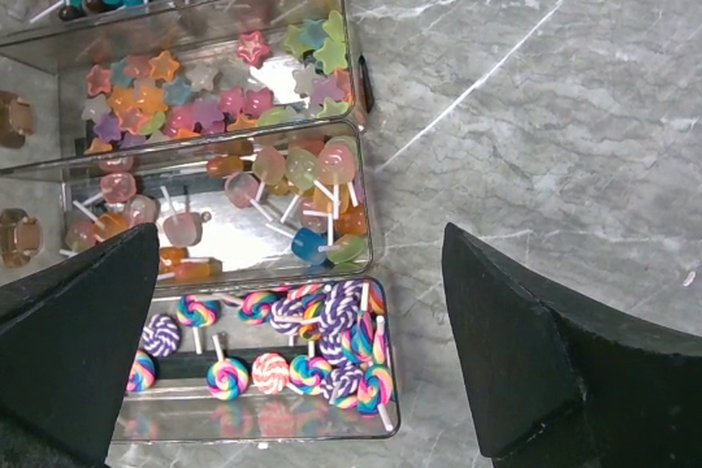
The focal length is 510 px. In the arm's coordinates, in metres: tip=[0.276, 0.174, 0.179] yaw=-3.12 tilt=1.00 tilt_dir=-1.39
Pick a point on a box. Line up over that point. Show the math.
Box: at (8, 9)
Spot straight below the gripper: (371, 232)
Offset right in the image ≈ -0.238 m
Offset up in the image ≈ 0.147 m
Image right, in the arm's axes = (cos(yaw), sin(yaw)) = (cos(-3.12), sin(-3.12)) = (-1.000, -0.022)
Image up, in the arm's axes = (-sin(yaw), cos(yaw)) = (0.022, -1.000)
Move = offset right × image right + offset up × image up = -0.238 × (-1.000, -0.022) + 0.147 × (0.022, -1.000) = (0.241, -0.142) m
Goal = tip + move = (0.276, 0.174) + (0.241, -0.142) = (0.517, 0.032) m
Length of the move = √(0.241² + (-0.142)²) = 0.280 m
Lined up before moving (within 0.02 m)? 0.280 ≥ 0.02, so no
